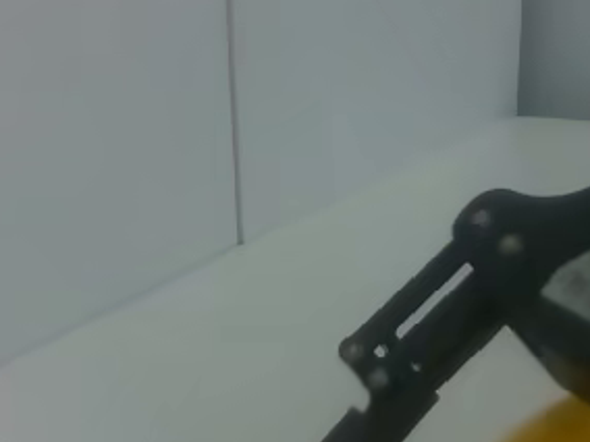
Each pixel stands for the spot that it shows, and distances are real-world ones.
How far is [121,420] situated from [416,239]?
26.0 centimetres

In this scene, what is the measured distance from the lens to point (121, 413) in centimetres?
52.5

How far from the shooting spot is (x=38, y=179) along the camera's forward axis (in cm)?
56.4

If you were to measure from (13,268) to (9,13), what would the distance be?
0.366 ft

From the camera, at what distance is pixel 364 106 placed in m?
0.792

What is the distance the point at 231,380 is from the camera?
0.554 m

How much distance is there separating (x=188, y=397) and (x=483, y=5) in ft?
1.503

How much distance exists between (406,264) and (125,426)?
225 millimetres

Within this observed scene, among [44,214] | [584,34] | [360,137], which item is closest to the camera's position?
[44,214]

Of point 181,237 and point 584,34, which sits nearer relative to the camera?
point 181,237

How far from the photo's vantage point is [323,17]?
735mm

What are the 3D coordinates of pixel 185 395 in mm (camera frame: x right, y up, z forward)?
(-47, -75, 541)

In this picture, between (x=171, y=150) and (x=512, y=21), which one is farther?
(x=512, y=21)

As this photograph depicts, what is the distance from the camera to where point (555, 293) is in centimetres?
27.4

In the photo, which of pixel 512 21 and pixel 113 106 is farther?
pixel 512 21

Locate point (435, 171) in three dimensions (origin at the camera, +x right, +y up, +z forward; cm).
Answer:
(9.2, 3.3, 85.6)

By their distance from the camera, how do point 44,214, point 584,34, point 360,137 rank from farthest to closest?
point 584,34
point 360,137
point 44,214

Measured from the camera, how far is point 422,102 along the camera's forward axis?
0.854m

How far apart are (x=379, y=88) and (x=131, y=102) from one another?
0.771ft

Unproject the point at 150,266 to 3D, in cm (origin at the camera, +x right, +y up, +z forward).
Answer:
(-7.4, -2.3, 64.5)

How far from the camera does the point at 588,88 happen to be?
0.972 meters

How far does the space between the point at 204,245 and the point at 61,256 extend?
0.366ft

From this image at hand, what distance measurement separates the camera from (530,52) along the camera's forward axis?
0.986 meters
